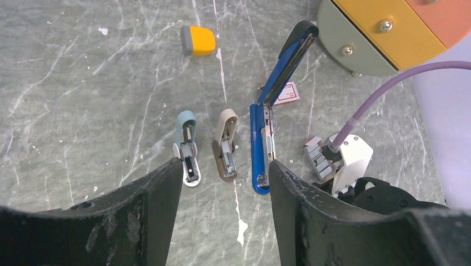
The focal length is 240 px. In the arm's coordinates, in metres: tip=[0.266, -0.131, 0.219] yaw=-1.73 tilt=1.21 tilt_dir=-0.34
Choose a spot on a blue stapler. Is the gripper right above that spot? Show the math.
Blue stapler: pixel (261, 147)
Where the gripper would land: (163, 184)
Gap right in the image ≈ 0.147 m
Gap up in the image ≈ 0.067 m
Image right, in the arm's axes = (cos(yaw), sin(yaw)) = (cos(-1.73), sin(-1.73)) = (-0.159, -0.987)
Image up, in the arm's axes = (-sin(yaw), cos(yaw)) = (0.987, -0.159)
Move = gap right * image right + gap up * image up = 0.147 * (-0.159, -0.987) + 0.067 * (0.987, -0.159) = (0.043, -0.156) m
New position = tip + move = (0.266, -0.131) + (0.043, -0.156) = (0.309, -0.287) m
Length of the move = sqrt(0.043^2 + (-0.156)^2) = 0.162 m
Lined up (within 0.02 m)? 0.162 >= 0.02, so no
